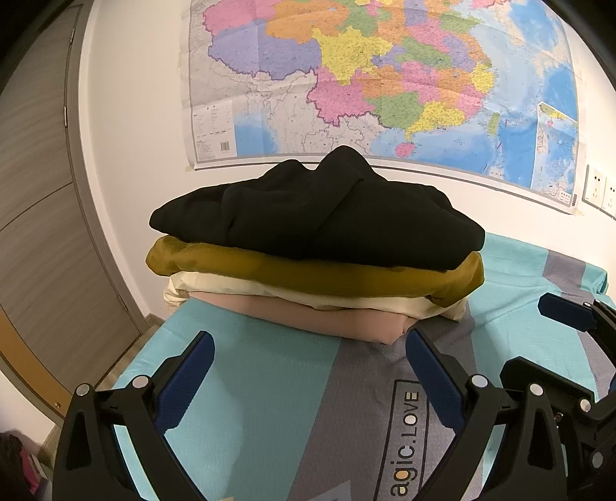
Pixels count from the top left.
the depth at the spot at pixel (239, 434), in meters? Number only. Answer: 0.163
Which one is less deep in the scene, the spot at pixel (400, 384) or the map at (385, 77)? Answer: spot at pixel (400, 384)
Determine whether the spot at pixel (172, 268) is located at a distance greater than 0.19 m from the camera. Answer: yes
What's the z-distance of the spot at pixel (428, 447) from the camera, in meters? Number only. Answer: 0.139
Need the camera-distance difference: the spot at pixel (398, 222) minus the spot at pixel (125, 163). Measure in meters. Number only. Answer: -0.401
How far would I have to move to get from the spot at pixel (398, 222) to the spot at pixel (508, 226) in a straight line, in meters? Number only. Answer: 0.342
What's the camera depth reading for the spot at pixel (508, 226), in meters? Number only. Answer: 0.339
